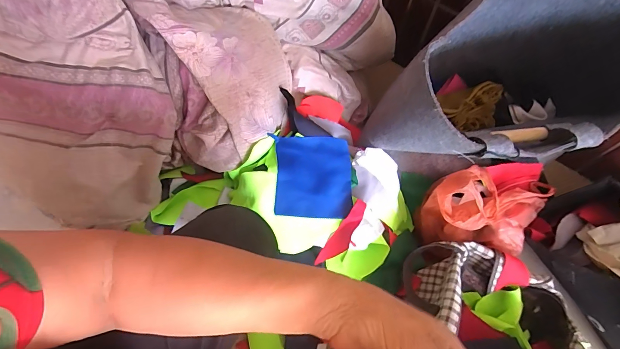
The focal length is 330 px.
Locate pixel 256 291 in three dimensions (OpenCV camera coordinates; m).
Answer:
(-0.042, 0.092, 0.260)

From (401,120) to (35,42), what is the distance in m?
0.541

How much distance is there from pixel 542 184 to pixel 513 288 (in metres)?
0.227

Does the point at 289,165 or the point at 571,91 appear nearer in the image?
the point at 289,165

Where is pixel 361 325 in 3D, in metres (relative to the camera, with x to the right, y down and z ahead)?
(0.037, 0.109, 0.238)

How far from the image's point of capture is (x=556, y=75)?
692mm

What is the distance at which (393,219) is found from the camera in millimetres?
669

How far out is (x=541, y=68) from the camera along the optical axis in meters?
0.705

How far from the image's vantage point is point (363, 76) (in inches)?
32.33

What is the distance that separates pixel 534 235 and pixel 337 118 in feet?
1.546

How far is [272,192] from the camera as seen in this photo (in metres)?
0.601

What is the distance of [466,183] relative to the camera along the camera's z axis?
0.605 meters

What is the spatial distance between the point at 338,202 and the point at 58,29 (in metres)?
0.503

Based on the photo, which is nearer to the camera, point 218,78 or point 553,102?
point 218,78

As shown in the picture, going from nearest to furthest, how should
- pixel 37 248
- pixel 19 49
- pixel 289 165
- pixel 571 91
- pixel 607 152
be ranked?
pixel 37 248 → pixel 19 49 → pixel 289 165 → pixel 571 91 → pixel 607 152

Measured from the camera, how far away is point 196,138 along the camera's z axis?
59.1 centimetres

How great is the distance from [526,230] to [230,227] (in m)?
0.609

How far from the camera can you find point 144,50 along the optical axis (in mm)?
514

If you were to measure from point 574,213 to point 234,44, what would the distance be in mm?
741

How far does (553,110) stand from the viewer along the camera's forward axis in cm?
71.6

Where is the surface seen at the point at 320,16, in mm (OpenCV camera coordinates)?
(20, -312, 653)

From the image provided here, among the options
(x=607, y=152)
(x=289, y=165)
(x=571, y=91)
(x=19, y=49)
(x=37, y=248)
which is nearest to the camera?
(x=37, y=248)

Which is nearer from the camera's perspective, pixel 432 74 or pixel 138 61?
pixel 138 61
